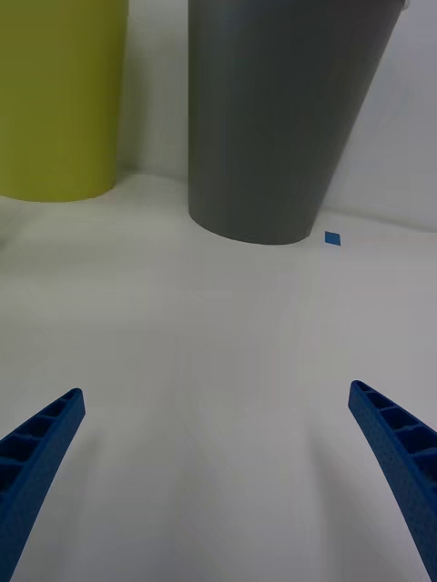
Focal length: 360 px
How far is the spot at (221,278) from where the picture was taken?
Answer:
0.320 m.
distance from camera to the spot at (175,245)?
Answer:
0.363 m.
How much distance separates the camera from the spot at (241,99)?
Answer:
0.313 m.
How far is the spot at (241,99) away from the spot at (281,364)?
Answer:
0.232 m.
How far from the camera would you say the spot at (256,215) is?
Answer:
0.375 m.
